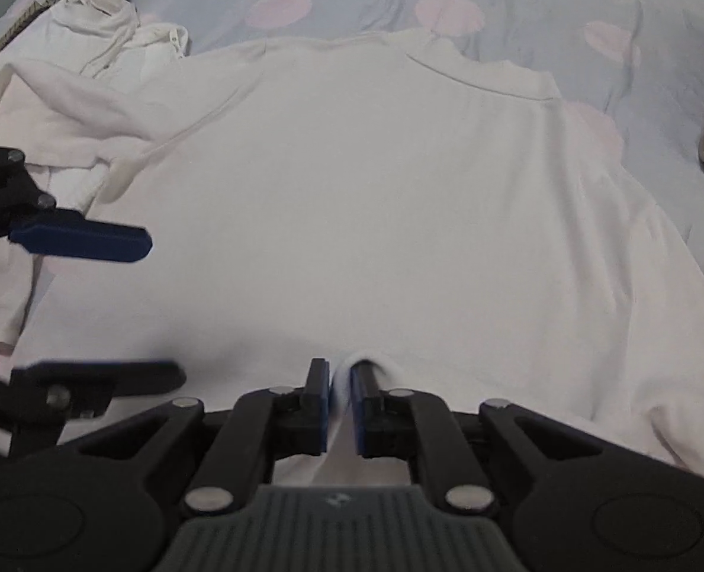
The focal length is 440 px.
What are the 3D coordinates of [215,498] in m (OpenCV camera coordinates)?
(-0.019, 0.031, 0.056)

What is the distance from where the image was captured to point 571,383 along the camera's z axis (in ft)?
0.78

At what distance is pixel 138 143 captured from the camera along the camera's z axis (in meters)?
0.32

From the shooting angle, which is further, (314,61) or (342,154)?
(314,61)

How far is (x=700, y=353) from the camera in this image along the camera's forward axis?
23.6 centimetres

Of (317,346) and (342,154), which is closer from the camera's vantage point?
(317,346)

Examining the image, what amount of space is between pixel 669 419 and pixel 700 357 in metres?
0.06

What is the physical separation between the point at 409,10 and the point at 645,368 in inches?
14.75

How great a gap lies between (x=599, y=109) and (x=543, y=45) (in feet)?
0.29

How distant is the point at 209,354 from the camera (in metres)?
0.27

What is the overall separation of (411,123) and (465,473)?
296 mm

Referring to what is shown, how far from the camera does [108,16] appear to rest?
0.40 metres

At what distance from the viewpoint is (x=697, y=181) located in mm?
282

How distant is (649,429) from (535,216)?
0.16m

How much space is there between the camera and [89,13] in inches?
15.32

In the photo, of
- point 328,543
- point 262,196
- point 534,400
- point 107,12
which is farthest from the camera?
point 107,12

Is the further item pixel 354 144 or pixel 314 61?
pixel 314 61

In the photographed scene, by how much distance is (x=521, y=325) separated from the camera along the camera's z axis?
0.26 m

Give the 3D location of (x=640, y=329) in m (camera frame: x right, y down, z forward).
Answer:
(0.183, 0.030, 0.238)

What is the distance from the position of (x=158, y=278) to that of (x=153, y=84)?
19.9cm

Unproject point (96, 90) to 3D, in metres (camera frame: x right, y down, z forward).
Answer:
(-0.228, -0.172, 0.320)

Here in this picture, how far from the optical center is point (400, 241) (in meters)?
0.28

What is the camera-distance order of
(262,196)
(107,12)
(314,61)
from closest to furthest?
(262,196), (314,61), (107,12)
